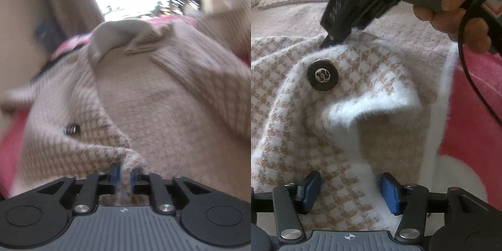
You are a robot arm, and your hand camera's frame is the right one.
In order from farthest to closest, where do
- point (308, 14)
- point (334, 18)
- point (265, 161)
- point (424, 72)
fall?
point (308, 14) > point (424, 72) > point (334, 18) > point (265, 161)

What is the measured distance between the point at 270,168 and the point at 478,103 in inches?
7.63

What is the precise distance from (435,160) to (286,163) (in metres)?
0.115

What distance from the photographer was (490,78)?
19.8 centimetres

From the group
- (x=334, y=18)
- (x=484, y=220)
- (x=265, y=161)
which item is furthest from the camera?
(x=334, y=18)

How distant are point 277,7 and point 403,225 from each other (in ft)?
1.196

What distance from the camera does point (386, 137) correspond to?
0.152 metres

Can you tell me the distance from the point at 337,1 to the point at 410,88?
95 millimetres

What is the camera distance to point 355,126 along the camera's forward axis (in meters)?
0.143

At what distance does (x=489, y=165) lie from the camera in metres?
0.156

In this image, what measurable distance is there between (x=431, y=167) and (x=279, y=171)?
0.372 ft

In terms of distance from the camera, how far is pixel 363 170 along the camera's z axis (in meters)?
0.138

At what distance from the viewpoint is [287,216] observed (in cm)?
6.7

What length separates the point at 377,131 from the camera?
15.1 cm

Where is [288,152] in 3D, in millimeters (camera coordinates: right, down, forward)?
(-61, 19, 129)

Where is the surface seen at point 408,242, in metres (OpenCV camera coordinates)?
(0.012, 0.039, 0.059)

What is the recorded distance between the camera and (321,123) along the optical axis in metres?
0.144

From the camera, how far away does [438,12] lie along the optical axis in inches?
5.40

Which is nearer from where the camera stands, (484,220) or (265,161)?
(484,220)

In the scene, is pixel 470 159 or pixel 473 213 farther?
pixel 470 159

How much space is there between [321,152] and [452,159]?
0.345 ft

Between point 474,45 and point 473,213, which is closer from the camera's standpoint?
point 473,213

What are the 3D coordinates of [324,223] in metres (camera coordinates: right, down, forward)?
(-0.035, 0.069, 0.125)
